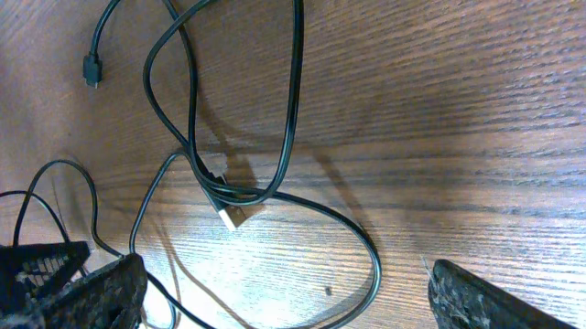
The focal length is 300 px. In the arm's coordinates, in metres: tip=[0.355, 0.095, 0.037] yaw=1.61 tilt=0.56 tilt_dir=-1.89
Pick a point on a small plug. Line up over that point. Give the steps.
Small plug: pixel (92, 63)
Going straight down, the gripper lands at: (342, 220)
Gap right in the picture ≈ -0.180 m
Gap up in the picture ≈ 0.074 m
Picture right, in the arm's axes = (cos(yaw), sin(yaw)) = (cos(1.61), sin(1.61)) = (-0.039, 0.999)
Picture up, in the arm's axes = (-sin(yaw), cos(yaw)) = (-0.999, -0.039)
Move = gap right · picture right + gap up · picture up = -0.180 · (-0.039, 0.999) + 0.074 · (-0.999, -0.039) = (-0.067, -0.183) m
Goal = tip + move = (0.355, 0.095) + (-0.067, -0.183) = (0.288, -0.088) m
Length of the move = √((-0.067)² + (-0.183)²) = 0.195 m
Lined up before moving (within 0.02 m)? 0.195 ≥ 0.02, so no
